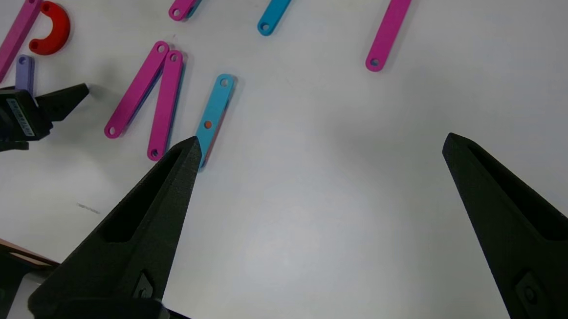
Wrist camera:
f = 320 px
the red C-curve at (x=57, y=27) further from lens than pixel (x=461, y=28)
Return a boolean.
true
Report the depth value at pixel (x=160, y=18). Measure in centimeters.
~38.8 centimeters
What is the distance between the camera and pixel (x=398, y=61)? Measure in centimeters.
~33.4 centimeters
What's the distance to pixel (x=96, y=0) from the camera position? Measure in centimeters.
~40.7 centimeters
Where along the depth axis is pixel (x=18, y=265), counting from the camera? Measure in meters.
~0.481 meters
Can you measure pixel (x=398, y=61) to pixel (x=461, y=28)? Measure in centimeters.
~7.3 centimeters
